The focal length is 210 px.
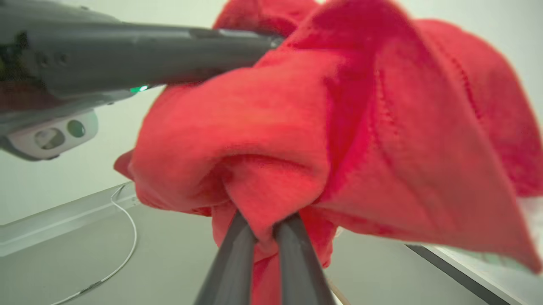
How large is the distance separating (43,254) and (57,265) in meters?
0.10

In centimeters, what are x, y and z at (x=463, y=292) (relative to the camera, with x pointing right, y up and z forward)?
(53.8, -34.7, 54.7)

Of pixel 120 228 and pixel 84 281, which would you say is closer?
pixel 84 281

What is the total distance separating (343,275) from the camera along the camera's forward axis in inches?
23.71

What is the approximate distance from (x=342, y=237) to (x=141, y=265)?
25.96 inches

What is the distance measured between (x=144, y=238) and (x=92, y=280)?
0.18 meters

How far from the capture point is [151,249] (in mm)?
692

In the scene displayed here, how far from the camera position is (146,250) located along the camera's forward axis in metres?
0.69

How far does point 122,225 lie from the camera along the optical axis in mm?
779

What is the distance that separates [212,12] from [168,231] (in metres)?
0.75

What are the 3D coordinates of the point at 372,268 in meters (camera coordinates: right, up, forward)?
(0.308, -0.303, 0.620)

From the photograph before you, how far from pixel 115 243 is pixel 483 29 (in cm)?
117.2

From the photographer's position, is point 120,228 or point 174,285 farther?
point 120,228

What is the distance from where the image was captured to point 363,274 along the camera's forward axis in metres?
0.60

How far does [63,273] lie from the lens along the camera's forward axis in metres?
0.61

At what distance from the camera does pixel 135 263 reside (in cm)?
64.7

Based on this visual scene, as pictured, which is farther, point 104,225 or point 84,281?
point 104,225

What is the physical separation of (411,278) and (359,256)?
5.92 inches

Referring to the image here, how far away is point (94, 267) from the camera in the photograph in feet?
2.07

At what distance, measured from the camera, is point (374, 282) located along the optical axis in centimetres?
58.3

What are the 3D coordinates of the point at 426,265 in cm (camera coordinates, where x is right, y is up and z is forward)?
(48.1, -30.0, 62.0)
